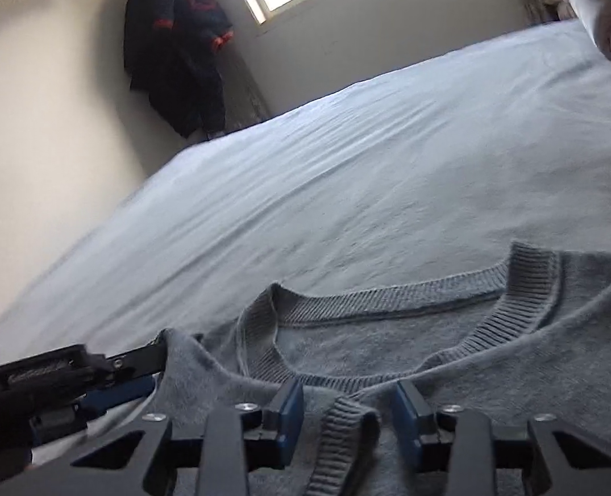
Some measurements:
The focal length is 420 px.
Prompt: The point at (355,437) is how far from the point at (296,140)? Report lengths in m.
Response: 0.734 m

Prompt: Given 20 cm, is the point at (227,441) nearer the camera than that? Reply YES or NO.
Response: YES

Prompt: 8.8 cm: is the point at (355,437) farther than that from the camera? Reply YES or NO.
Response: YES

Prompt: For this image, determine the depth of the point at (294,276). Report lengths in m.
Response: 0.319 m

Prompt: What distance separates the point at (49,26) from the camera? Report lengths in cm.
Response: 179.6 cm

